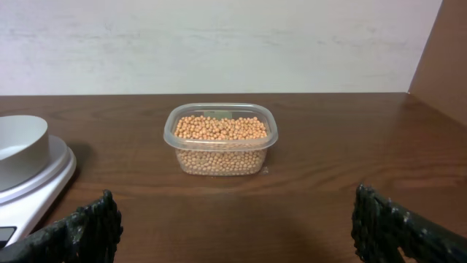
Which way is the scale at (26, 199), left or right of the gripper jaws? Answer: left
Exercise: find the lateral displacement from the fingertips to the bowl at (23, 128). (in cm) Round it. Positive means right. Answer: -29
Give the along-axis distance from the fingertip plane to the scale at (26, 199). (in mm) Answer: 144
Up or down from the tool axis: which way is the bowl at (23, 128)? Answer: down
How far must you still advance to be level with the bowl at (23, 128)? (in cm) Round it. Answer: 22
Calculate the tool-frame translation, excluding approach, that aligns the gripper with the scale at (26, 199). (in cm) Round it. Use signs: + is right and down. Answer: -24, 12
